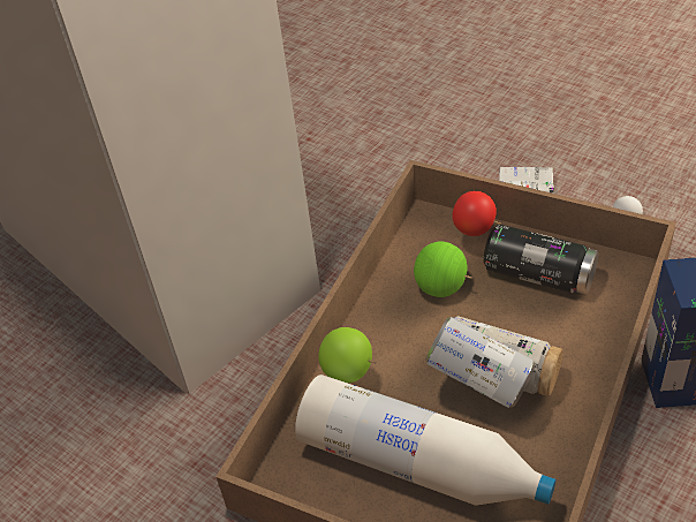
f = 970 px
The depth of the can located at column 481, row 362 is 1.18 m.
The depth of the jar located at column 541, row 259 is 1.35 m.
The depth of the box located at column 690, row 330 is 1.13 m.
The depth of the bottle located at column 416, row 445 is 1.14 m.
The depth of the spot at pixel column 189, row 286 is 1.21 m.
The depth of the spot at pixel column 544, row 438 is 1.23 m.
Measured from the camera, the spot at pixel column 436, row 251 is 1.35 m away.
